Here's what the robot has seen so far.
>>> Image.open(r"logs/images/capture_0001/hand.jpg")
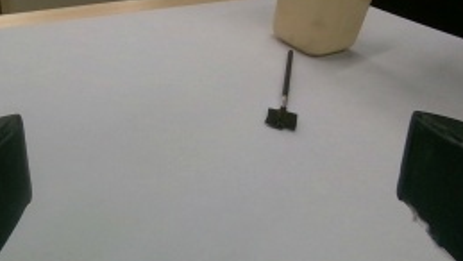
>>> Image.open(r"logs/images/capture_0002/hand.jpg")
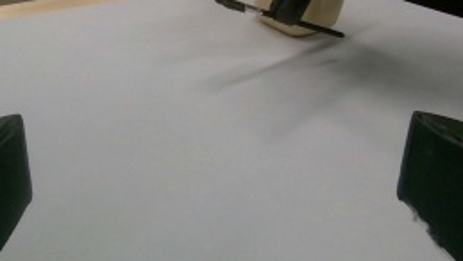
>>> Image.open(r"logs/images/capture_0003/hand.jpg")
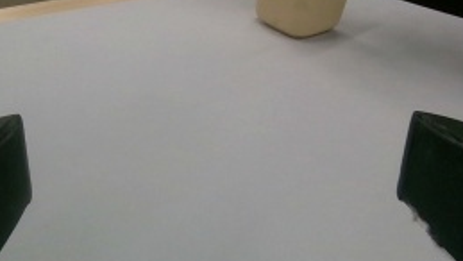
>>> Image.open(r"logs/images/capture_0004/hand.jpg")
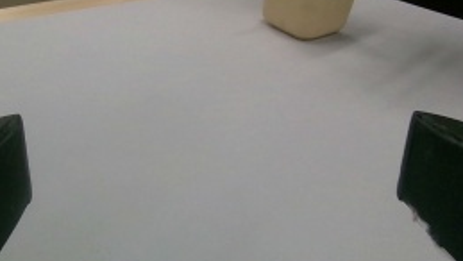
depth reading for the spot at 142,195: 23 cm
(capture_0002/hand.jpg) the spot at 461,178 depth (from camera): 8 cm
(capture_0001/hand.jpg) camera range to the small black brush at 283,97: 36 cm
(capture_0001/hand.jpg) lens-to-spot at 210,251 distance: 21 cm
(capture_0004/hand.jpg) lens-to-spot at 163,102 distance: 31 cm
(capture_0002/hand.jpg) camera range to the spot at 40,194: 21 cm
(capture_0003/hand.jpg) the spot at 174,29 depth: 43 cm
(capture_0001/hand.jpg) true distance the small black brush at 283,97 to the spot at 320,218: 14 cm
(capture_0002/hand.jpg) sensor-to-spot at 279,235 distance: 22 cm
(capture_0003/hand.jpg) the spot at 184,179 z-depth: 25 cm
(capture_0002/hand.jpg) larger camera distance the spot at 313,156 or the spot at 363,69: The spot at 363,69
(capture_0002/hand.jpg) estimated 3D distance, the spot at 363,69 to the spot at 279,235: 24 cm
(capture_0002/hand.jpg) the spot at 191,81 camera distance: 34 cm
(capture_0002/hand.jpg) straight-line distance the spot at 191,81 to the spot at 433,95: 22 cm
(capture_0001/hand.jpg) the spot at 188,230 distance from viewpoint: 22 cm
